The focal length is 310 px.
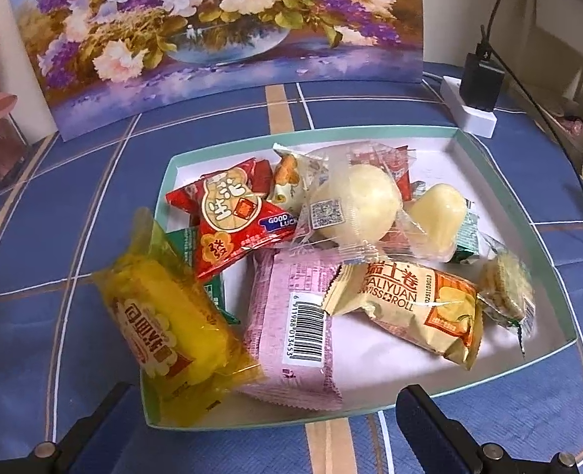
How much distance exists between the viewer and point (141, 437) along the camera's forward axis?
0.146 m

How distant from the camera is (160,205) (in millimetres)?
231

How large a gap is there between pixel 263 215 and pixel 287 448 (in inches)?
5.38

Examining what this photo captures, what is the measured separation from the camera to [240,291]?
204 mm

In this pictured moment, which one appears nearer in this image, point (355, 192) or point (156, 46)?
point (355, 192)

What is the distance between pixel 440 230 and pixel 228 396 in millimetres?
161

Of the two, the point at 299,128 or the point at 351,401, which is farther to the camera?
the point at 299,128

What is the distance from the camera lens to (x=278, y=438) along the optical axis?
0.482 feet

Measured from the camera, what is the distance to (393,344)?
176mm

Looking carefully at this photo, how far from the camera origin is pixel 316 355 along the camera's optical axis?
5.63 inches

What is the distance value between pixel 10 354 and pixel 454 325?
36.5 cm

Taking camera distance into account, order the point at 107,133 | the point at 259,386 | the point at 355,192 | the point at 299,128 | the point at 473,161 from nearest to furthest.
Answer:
the point at 259,386, the point at 355,192, the point at 473,161, the point at 299,128, the point at 107,133

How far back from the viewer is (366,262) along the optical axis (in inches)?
6.40

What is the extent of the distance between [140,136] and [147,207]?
15.4 cm

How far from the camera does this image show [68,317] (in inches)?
8.01

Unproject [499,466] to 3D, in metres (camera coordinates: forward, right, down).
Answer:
(0.047, 0.055, 0.053)

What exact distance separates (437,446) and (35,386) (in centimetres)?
28.0

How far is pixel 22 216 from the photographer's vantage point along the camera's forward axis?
0.303m

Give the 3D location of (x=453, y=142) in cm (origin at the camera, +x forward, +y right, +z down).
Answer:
(28.5, 17.2, -10.7)

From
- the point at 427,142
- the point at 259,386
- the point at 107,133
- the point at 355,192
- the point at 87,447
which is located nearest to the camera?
the point at 87,447

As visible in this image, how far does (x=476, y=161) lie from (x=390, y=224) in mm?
166

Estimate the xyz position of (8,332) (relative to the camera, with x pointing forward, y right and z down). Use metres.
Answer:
(0.196, -0.281, 0.079)

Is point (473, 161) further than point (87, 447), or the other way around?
point (473, 161)
